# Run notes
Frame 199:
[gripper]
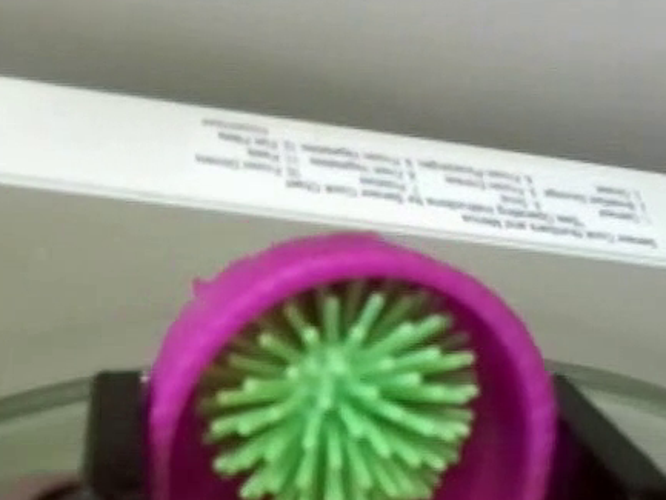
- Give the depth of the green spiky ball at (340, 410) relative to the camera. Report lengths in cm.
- 15.9 centimeters
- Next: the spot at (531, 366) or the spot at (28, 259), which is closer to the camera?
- The spot at (531, 366)
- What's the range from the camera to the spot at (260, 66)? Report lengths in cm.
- 29.8 centimeters
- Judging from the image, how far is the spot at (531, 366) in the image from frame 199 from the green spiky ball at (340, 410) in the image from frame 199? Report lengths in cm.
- 2.6 centimeters
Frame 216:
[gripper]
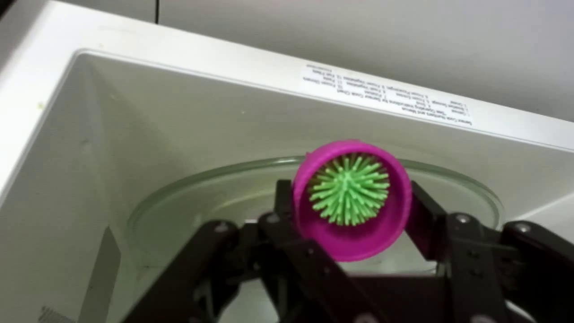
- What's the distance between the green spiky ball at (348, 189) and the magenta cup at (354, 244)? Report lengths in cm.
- 3.1 centimeters
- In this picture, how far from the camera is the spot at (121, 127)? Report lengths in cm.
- 21.0 centimeters
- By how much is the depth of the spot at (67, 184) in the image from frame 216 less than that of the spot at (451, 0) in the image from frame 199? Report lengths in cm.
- 11.2 centimeters
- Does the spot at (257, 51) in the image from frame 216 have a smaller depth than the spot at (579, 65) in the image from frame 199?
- Yes
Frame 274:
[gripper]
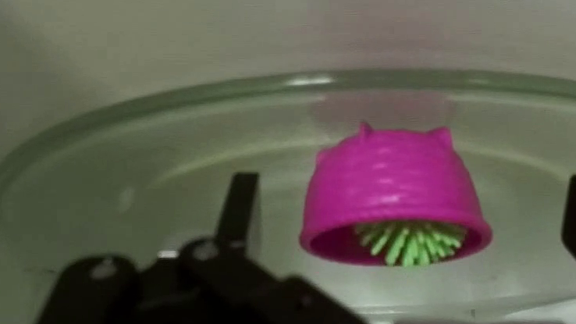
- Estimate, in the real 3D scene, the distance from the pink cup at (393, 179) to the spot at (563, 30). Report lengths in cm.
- 6.8 centimeters
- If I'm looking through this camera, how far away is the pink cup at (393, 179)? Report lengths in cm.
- 17.1 centimeters
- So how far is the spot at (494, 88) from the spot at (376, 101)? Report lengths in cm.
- 3.5 centimeters
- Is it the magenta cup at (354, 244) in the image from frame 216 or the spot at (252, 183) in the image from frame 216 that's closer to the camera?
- The magenta cup at (354, 244) in the image from frame 216
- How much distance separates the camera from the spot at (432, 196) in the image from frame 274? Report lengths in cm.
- 16.8 centimeters
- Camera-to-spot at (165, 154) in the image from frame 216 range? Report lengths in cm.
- 23.5 centimeters
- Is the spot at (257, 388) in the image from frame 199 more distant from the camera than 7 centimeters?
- Yes
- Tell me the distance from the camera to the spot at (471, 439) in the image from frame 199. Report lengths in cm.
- 17.1 centimeters
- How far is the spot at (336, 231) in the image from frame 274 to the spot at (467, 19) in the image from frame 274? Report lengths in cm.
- 8.1 centimeters
